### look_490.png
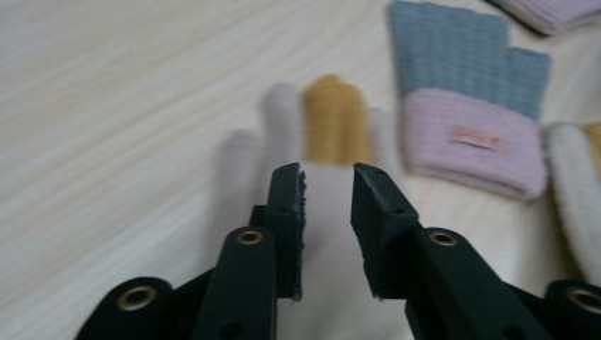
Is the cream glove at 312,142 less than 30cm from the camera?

yes

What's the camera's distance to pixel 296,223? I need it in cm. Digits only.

7.9

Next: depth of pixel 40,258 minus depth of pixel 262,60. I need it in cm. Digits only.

-6.7

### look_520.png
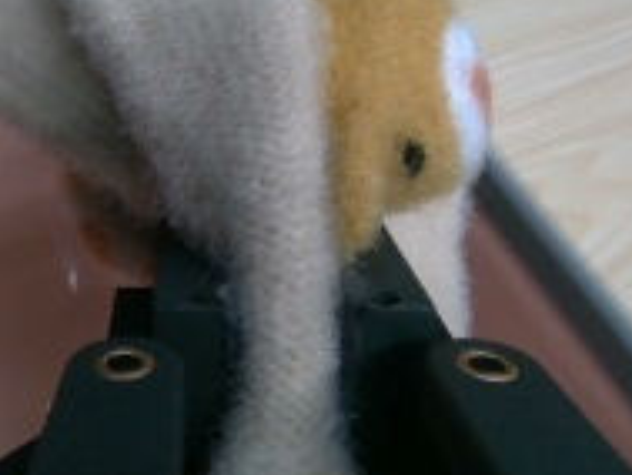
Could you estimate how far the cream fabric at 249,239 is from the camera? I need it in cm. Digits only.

8.7

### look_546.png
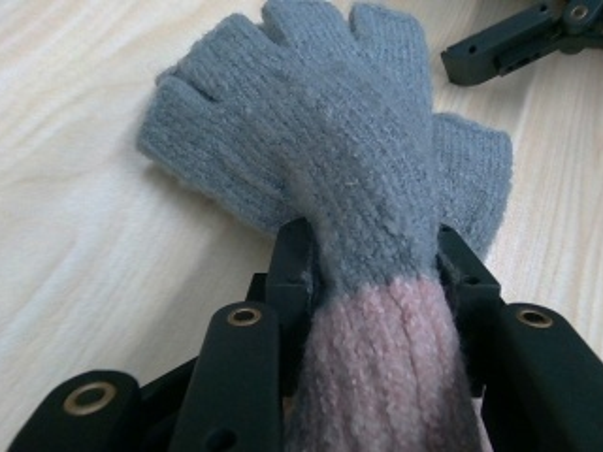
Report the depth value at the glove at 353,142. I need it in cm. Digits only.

8.9

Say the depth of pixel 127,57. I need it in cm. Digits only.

14.7

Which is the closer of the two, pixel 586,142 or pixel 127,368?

pixel 127,368

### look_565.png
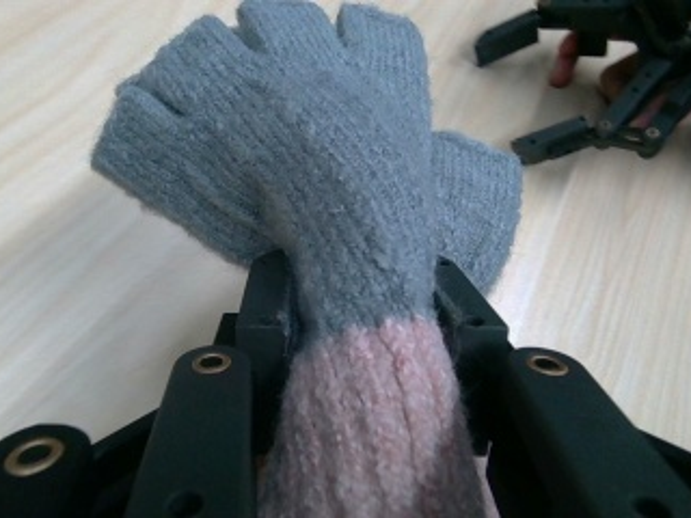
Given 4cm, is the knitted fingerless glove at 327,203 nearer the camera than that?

no

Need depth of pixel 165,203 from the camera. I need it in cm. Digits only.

10.4

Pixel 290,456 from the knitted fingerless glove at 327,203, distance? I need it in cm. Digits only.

4.4

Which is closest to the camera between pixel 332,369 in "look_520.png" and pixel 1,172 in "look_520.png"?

pixel 332,369 in "look_520.png"

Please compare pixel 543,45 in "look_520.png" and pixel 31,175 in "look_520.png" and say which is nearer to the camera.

pixel 31,175 in "look_520.png"

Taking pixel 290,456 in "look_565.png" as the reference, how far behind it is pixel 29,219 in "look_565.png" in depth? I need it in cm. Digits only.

12.2

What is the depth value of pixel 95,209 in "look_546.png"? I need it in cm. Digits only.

12.6

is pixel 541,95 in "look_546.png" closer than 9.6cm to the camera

no

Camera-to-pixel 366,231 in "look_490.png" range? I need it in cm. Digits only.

9.1

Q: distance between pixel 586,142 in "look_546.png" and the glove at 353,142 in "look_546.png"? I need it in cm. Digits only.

15.6

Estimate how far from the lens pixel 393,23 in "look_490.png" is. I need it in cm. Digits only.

23.5

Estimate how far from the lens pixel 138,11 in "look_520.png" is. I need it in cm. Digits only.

8.7

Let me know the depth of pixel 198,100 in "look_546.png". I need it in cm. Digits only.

10.4

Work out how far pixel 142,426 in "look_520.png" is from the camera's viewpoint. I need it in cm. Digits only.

6.2

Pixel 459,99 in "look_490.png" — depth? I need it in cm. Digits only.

19.0

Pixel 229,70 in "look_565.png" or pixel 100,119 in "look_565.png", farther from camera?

pixel 100,119 in "look_565.png"

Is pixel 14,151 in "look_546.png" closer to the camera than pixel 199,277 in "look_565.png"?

yes

